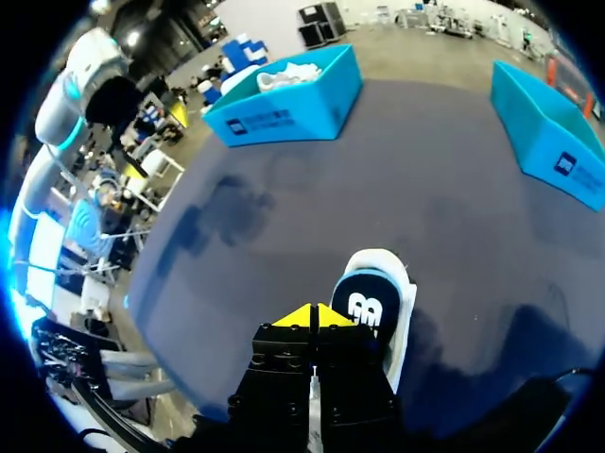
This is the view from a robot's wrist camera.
Tell me the distance from the viewpoint to the surface at (429,97). [centimetres]
Answer: About 36.7 centimeters
I want to know how far the surface at (183,184) is from the surface at (184,346). [centimetres]
Answer: About 51.6 centimeters
Now determine: the surface at (301,87) or the surface at (233,121), which is farther from the camera?
Answer: The surface at (233,121)
Estimate how far from the lens the surface at (184,346) is. [centimetres]
Answer: About 29.3 centimeters
What's the depth to the surface at (183,184) in centimetres?
Answer: About 56.2 centimeters
